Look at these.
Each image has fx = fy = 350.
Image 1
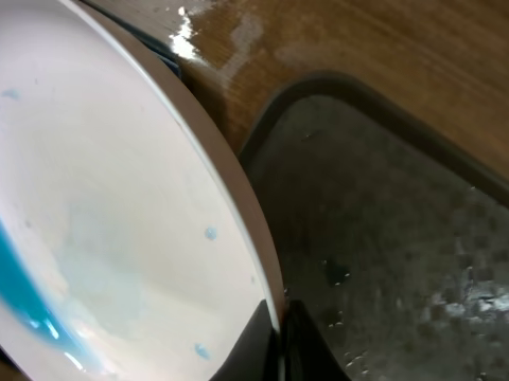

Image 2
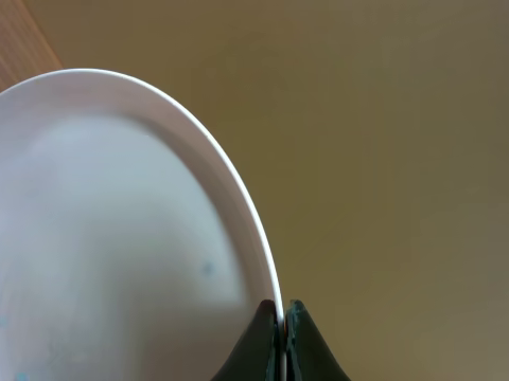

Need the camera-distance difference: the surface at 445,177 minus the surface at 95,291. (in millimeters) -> 299 millimetres
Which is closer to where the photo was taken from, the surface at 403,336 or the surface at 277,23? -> The surface at 277,23
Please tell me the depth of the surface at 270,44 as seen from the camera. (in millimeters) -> 439 millimetres
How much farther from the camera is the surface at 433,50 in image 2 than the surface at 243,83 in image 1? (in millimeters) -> 130 millimetres
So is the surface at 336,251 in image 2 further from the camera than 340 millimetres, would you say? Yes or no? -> Yes
